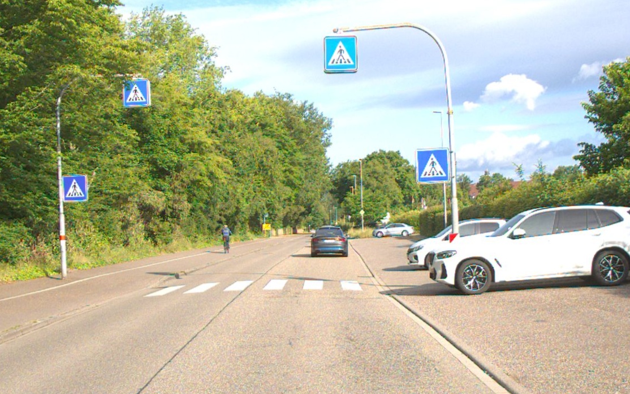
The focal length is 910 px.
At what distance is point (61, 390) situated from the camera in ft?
30.7

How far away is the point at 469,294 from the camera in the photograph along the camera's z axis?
19.3 meters

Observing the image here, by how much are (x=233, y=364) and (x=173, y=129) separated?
46.8 meters

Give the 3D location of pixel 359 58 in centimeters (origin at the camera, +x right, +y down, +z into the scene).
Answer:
(107, -320, 2221)

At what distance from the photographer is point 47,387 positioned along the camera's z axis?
9728 mm

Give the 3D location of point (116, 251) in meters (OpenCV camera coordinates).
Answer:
(-9.85, 2.55, 44.90)

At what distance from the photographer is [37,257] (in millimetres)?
33467

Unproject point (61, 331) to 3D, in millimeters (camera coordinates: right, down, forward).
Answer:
(-4449, 2247, 15858)

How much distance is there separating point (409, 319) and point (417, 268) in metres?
14.9

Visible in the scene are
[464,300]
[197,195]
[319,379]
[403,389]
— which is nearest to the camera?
[403,389]

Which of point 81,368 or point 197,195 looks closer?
point 81,368

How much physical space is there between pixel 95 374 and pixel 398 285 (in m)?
15.6

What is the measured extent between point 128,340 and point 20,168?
17.1m

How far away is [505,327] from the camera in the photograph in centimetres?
1353

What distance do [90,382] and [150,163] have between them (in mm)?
45539

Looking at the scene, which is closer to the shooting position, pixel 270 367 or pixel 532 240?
pixel 270 367

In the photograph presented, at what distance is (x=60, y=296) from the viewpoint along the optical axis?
2430 centimetres

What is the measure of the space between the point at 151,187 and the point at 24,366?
4333 cm

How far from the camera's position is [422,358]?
11104 millimetres

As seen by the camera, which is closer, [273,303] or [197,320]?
[197,320]

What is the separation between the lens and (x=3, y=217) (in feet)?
112

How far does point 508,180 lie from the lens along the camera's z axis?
4838 centimetres

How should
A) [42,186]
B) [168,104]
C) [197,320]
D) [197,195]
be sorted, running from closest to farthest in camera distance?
[197,320], [42,186], [168,104], [197,195]
